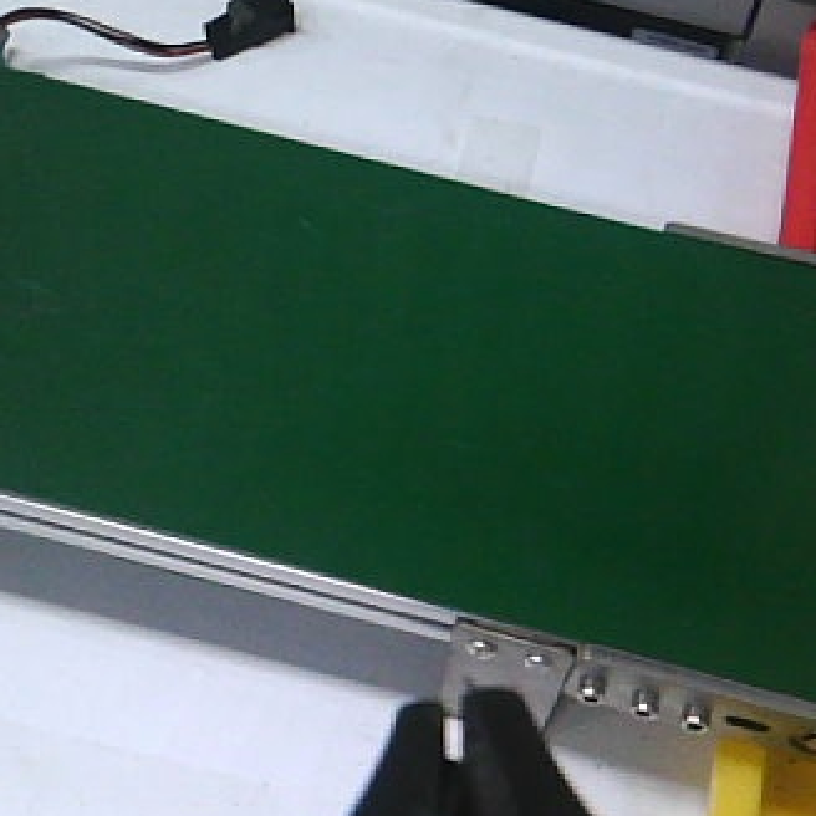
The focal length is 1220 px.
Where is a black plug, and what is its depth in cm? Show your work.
Pixel: (255, 16)
Opposite edges: (206, 36), (288, 1)
Apparent span = √((288 - 206)² + (36 - 1)²) = 89 px
Real span ≈ 3.9 cm
Distance from the camera = focal length · real span / apparent span = 1220 · 3.9 / 89 = 53.5 cm
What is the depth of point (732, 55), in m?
0.555
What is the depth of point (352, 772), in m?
0.371
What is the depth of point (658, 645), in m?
0.325
